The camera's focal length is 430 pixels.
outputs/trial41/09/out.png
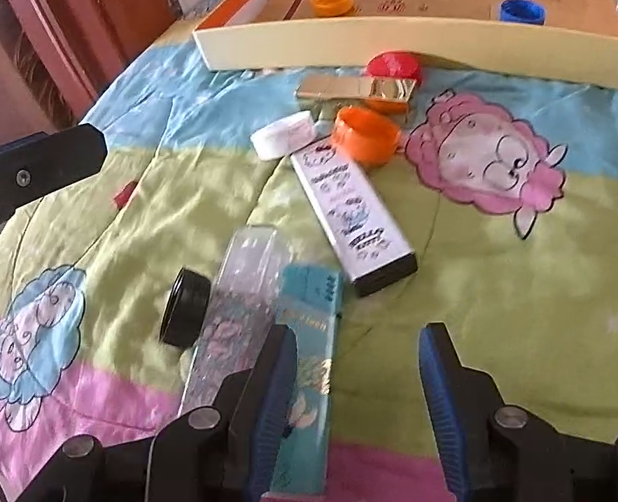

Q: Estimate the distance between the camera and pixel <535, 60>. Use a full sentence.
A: The z-distance from the camera to pixel <535, 60> is 19.1 cm.
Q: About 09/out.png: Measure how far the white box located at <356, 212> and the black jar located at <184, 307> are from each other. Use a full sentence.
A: The vector from the white box located at <356, 212> to the black jar located at <184, 307> has a length of 7.4 cm.
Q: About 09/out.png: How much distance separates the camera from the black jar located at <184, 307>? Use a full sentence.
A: The camera is separated from the black jar located at <184, 307> by 15.4 cm.
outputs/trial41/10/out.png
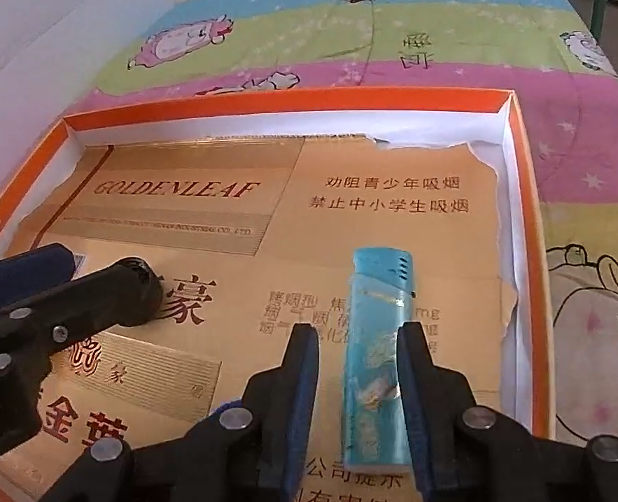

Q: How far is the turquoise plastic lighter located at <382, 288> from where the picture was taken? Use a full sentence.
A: Relative to the camera, the turquoise plastic lighter located at <382, 288> sits at a depth of 15.3 cm.
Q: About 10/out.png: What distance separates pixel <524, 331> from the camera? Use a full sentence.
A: From where the picture was taken, pixel <524, 331> is about 13.1 cm away.
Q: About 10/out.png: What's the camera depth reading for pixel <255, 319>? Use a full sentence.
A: Pixel <255, 319> lies at roughly 16.8 cm from the camera.
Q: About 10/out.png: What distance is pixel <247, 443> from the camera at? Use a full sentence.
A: The estimated depth of pixel <247, 443> from the camera is 7.8 cm.
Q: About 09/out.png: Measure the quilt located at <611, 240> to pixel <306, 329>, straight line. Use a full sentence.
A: The straight-line distance between the quilt located at <611, 240> and pixel <306, 329> is 12.3 cm.
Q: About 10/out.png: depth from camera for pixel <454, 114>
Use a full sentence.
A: Judging by eye, pixel <454, 114> is 19.8 cm from the camera.
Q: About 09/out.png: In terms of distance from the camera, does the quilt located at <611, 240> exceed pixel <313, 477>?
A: Yep.
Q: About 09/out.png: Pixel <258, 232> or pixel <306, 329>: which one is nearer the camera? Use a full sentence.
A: In the depth comparison of pixel <258, 232> and pixel <306, 329>, the closer one is pixel <306, 329>.
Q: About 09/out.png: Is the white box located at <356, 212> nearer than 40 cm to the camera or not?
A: Yep.
